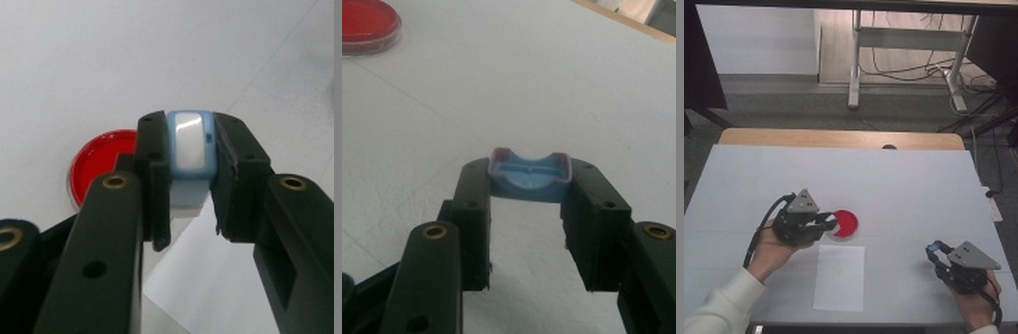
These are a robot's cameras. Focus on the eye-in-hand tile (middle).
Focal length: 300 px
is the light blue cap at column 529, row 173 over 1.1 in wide no
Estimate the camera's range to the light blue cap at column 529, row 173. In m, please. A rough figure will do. 0.08 m
